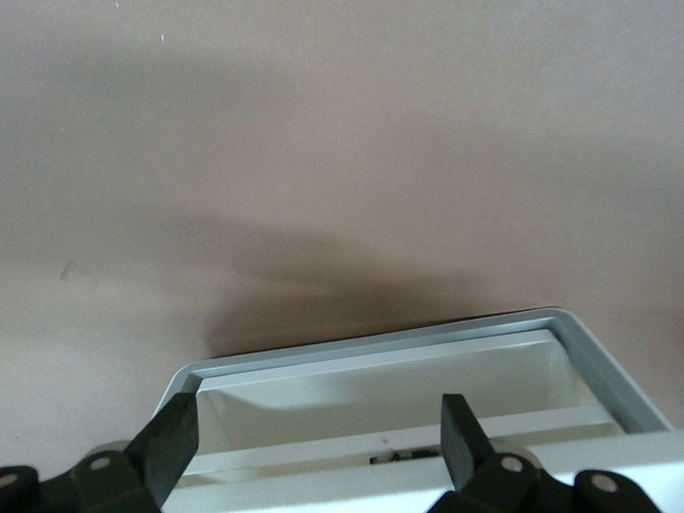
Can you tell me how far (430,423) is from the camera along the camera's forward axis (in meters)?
0.308

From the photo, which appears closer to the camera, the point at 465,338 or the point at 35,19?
the point at 35,19

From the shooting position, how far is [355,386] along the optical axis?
0.296 meters

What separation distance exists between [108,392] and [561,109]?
38.9cm

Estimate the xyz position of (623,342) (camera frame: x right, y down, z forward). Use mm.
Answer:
(203, 60, 300)

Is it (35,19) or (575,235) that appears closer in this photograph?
(35,19)

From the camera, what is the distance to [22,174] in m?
0.257

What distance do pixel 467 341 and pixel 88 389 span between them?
1.011 ft

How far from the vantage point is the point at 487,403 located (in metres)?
0.299

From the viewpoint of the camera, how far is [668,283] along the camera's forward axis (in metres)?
0.276

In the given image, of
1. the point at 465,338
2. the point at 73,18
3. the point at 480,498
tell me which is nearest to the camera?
the point at 480,498

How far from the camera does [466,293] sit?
28.6 cm

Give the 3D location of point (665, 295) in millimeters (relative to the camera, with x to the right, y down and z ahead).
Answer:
(219, 24, 281)

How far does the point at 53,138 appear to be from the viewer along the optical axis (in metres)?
0.246

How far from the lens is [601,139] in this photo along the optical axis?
0.770 feet

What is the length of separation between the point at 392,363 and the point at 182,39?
23.2 centimetres

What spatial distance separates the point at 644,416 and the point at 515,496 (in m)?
0.161

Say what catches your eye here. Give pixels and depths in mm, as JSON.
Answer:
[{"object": "tray", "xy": [317, 442], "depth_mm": 232}]
